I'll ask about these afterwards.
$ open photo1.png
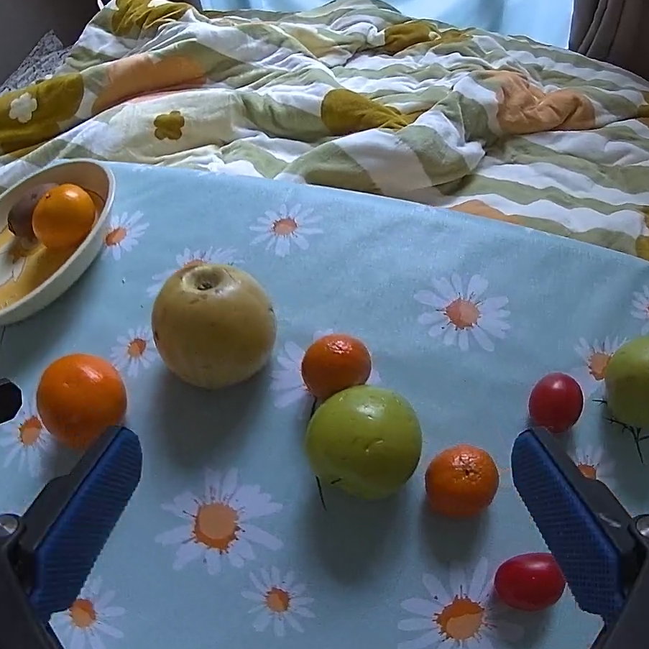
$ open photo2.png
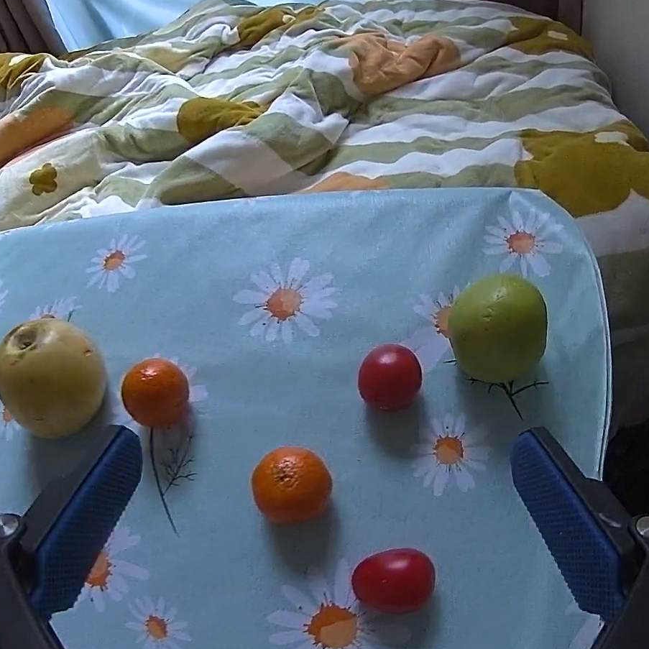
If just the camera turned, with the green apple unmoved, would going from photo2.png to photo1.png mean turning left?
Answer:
No.
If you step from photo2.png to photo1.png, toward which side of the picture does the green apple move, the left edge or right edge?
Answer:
Left edge.
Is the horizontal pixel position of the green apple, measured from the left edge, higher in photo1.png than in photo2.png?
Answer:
No.
